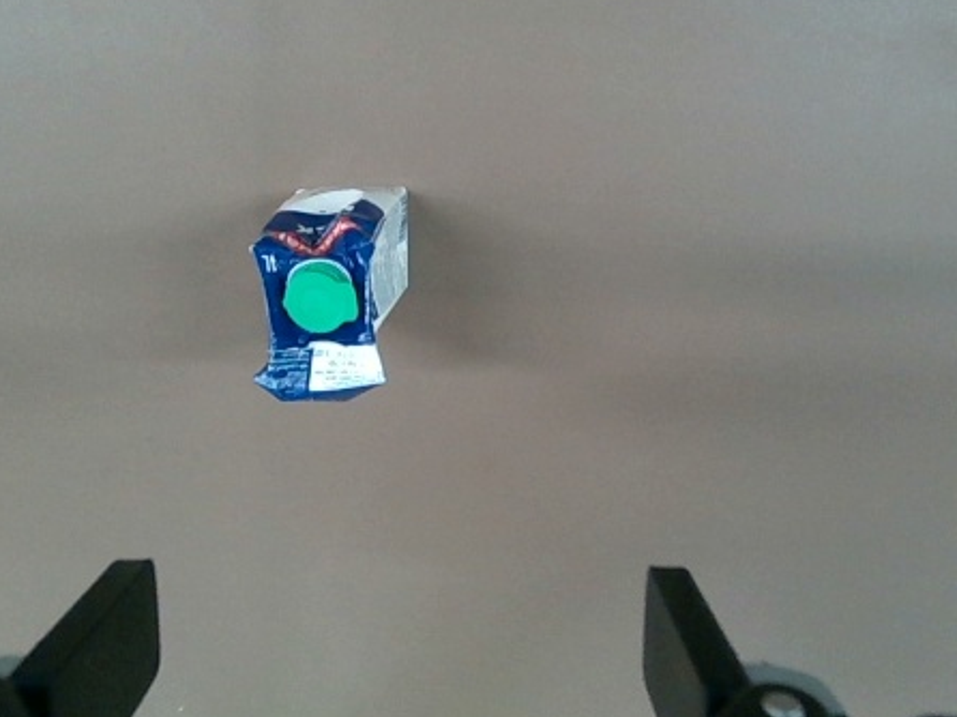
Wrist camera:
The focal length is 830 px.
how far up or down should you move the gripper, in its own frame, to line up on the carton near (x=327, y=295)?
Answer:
Seen from the wrist camera, the carton near (x=327, y=295) sits off the gripper axis vertically, at 29 mm up.
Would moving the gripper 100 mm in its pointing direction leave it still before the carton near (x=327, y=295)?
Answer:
yes
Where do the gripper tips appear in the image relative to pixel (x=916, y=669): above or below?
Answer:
The gripper tips appear above pixel (x=916, y=669) in the image.
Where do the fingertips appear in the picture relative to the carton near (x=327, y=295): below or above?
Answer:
The fingertips appear below the carton near (x=327, y=295) in the picture.
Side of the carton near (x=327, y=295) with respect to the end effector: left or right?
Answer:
Relative to the end effector, the carton near (x=327, y=295) falls on the left.
